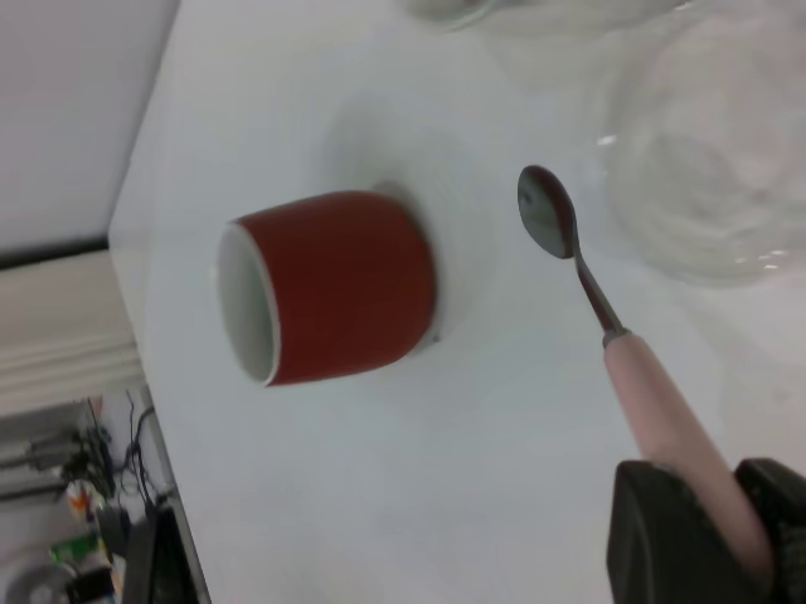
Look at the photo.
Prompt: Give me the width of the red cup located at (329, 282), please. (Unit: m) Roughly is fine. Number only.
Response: 0.11

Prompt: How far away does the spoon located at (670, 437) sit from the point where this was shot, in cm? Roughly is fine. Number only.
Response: 12

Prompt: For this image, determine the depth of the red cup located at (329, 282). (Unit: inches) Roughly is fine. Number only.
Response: 13

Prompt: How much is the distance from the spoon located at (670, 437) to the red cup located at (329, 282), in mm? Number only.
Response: 232

